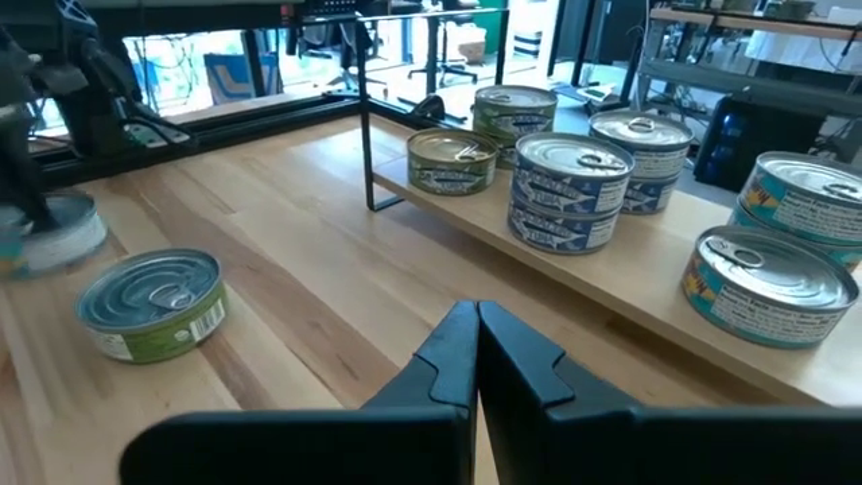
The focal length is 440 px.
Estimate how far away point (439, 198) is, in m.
0.390
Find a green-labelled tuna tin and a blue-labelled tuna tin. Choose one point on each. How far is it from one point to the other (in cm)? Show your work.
Green-labelled tuna tin: at (154, 303), depth ≈ 28.6 cm
Blue-labelled tuna tin: at (570, 177), depth ≈ 29.2 cm
Gap in the image plane ≈ 28.7 cm
Depth gap = 29.2 - 28.6 = 0.6 cm
Total distance = sqrt(gap in the image plane^2 + depth gap^2) = sqrt(28.7^2 + 0.6^2) = 28.7 cm
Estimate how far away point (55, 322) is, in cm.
30.7
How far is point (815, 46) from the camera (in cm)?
269.3
